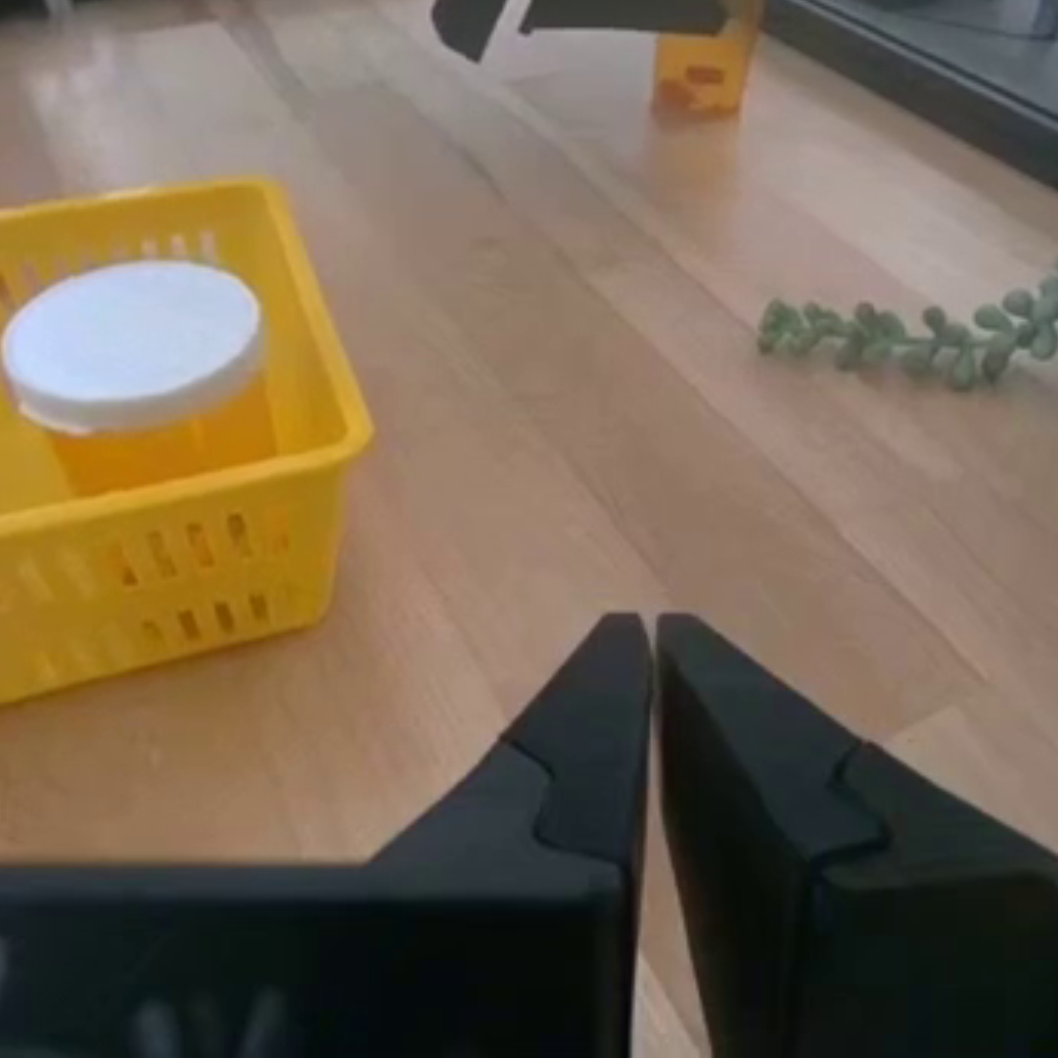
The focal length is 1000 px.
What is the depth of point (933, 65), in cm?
43.0
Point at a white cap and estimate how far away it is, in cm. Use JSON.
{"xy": [130, 348], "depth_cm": 17.9}
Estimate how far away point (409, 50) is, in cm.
47.8
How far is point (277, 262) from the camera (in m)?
0.23
